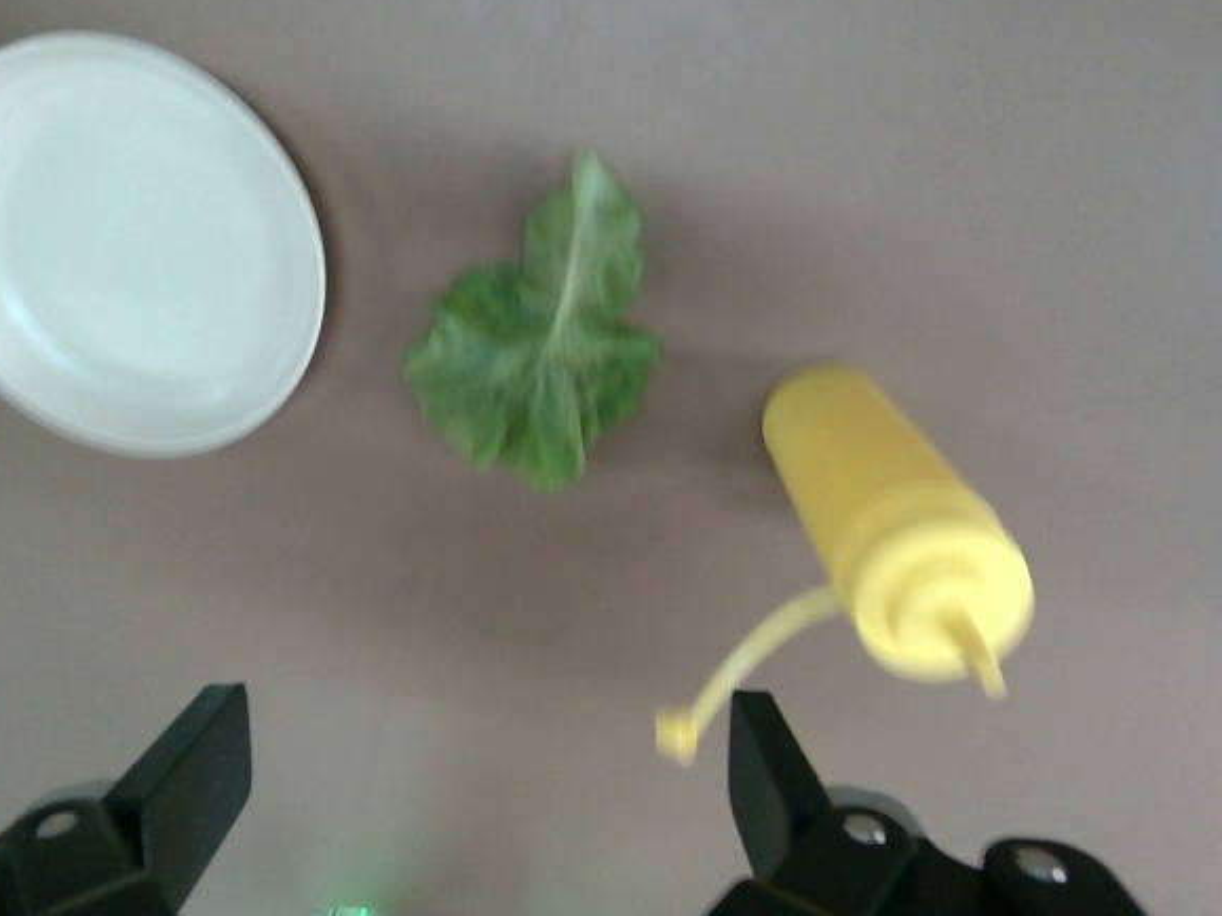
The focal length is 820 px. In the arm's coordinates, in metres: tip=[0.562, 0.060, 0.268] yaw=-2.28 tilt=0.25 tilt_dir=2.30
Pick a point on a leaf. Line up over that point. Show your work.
Leaf: at (530, 366)
Going straight down, the gripper lands at: (541, 347)
Error right in the picture: about -0.006 m
Error up in the picture: about -0.010 m
Picture right, in the arm's axes = (cos(yaw), sin(yaw)) = (cos(-2.28), sin(-2.28)) = (-0.651, -0.759)
Picture up, in the arm's axes = (-sin(yaw), cos(yaw)) = (0.759, -0.651)
Move = error right * picture right + error up * picture up = -0.006 * (-0.651, -0.759) + (-0.010) * (0.759, -0.651) = (-0.004, 0.011) m
New position = tip + move = (0.562, 0.060) + (-0.004, 0.011) = (0.558, 0.071) m
Length of the move = sqrt((-0.004)^2 + 0.011^2) = 0.012 m
Lined up before the move (within 0.02 m)? 0.012 < 0.02, so yes
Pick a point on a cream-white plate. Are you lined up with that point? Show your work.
Cream-white plate: at (117, 239)
Going straight down, the gripper lands at: (541, 347)
Error right in the picture: about -0.212 m
Error up in the picture: about 0.053 m
Picture right, in the arm's axes = (cos(yaw), sin(yaw)) = (cos(-2.28), sin(-2.28)) = (-0.651, -0.759)
Picture up, in the arm's axes = (-sin(yaw), cos(yaw)) = (0.759, -0.651)
Move = error right * picture right + error up * picture up = -0.212 * (-0.651, -0.759) + 0.053 * (0.759, -0.651) = (0.178, 0.126) m
New position = tip + move = (0.562, 0.060) + (0.178, 0.126) = (0.740, 0.186) m
Length of the move = sqrt(0.178^2 + 0.126^2) = 0.218 m
Lined up (within 0.02 m)? 0.218 >= 0.02, so no
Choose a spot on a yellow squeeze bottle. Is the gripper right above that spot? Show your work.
Yellow squeeze bottle: at (929, 577)
Going straight down, the gripper lands at: (541, 347)
Error right in the picture: about 0.135 m
Error up in the picture: about -0.037 m
Picture right, in the arm's axes = (cos(yaw), sin(yaw)) = (cos(-2.28), sin(-2.28)) = (-0.651, -0.759)
Picture up, in the arm's axes = (-sin(yaw), cos(yaw)) = (0.759, -0.651)
Move = error right * picture right + error up * picture up = 0.135 * (-0.651, -0.759) + (-0.037) * (0.759, -0.651) = (-0.116, -0.078) m
New position = tip + move = (0.562, 0.060) + (-0.116, -0.078) = (0.446, -0.018) m
Length of the move = sqrt((-0.116)^2 + (-0.078)^2) = 0.140 m
Lined up (within 0.02 m)? 0.140 >= 0.02, so no
